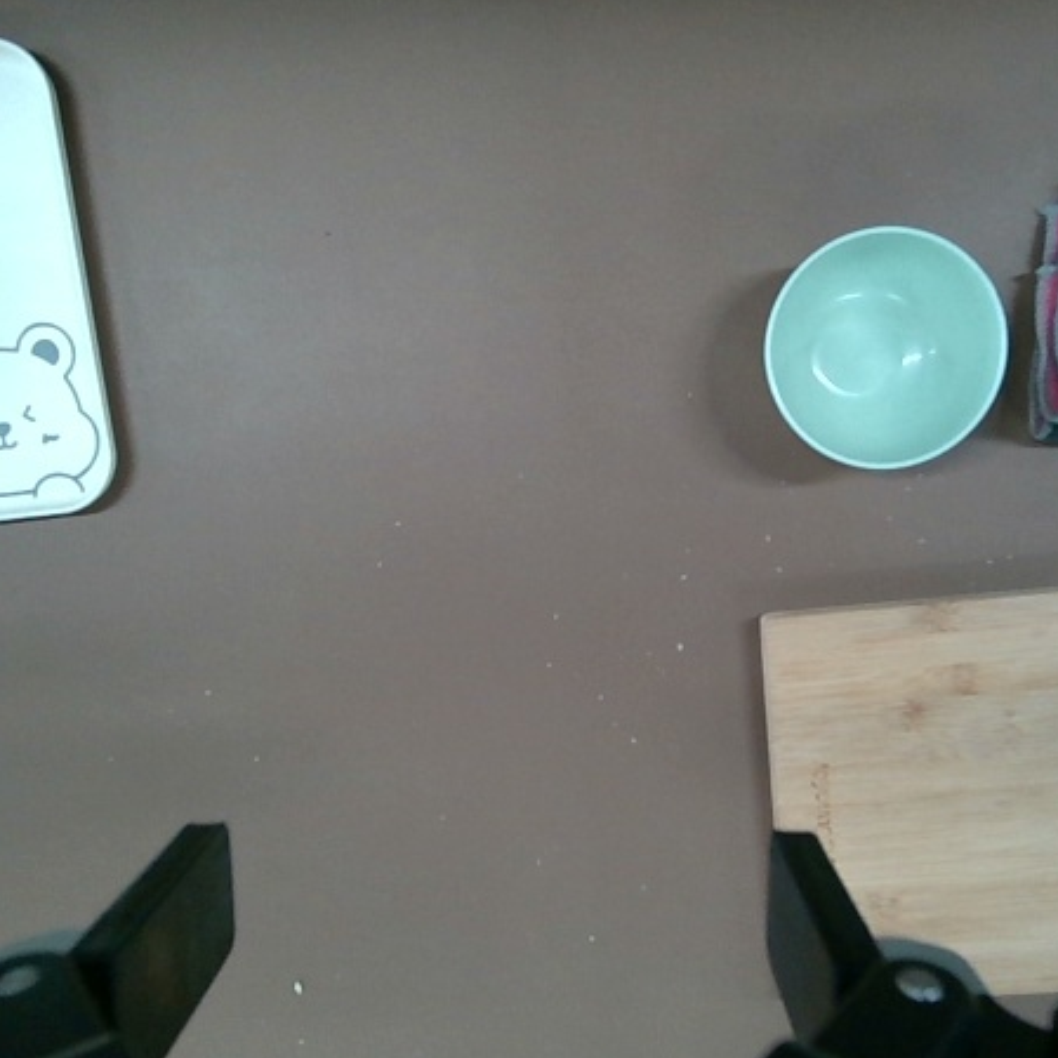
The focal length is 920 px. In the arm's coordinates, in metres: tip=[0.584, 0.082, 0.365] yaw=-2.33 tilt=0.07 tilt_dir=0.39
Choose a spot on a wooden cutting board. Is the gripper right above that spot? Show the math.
Wooden cutting board: pixel (1000, 788)
Going straight down, the gripper lands at: (587, 568)
Offset right in the picture ≈ 0.235 m
Offset up in the picture ≈ -0.127 m
Picture right, in the arm's axes = (cos(yaw), sin(yaw)) = (cos(-2.33), sin(-2.33)) = (-0.688, -0.725)
Picture up, in the arm's axes = (-sin(yaw), cos(yaw)) = (0.725, -0.688)
Move = offset right * picture right + offset up * picture up = 0.235 * (-0.688, -0.725) + (-0.127) * (0.725, -0.688) = (-0.254, -0.083) m
Target = tip + move = (0.584, 0.082) + (-0.254, -0.083) = (0.330, -0.001) m
Distance to move = sqrt((-0.254)^2 + (-0.083)^2) = 0.267 m
Lined up (within 0.02 m)? 0.267 >= 0.02, so no
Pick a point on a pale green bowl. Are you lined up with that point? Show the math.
Pale green bowl: pixel (884, 356)
Going straight down, the gripper lands at: (587, 568)
Offset right in the picture ≈ 0.164 m
Offset up in the picture ≈ 0.117 m
Picture right, in the arm's axes = (cos(yaw), sin(yaw)) = (cos(-2.33), sin(-2.33)) = (-0.688, -0.725)
Picture up, in the arm's axes = (-sin(yaw), cos(yaw)) = (0.725, -0.688)
Move = offset right * picture right + offset up * picture up = 0.164 * (-0.688, -0.725) + 0.117 * (0.725, -0.688) = (-0.028, -0.199) m
Target = tip + move = (0.584, 0.082) + (-0.028, -0.199) = (0.556, -0.117) m
Distance to move = sqrt((-0.028)^2 + (-0.199)^2) = 0.201 m
Lined up (within 0.02 m)? 0.201 >= 0.02, so no
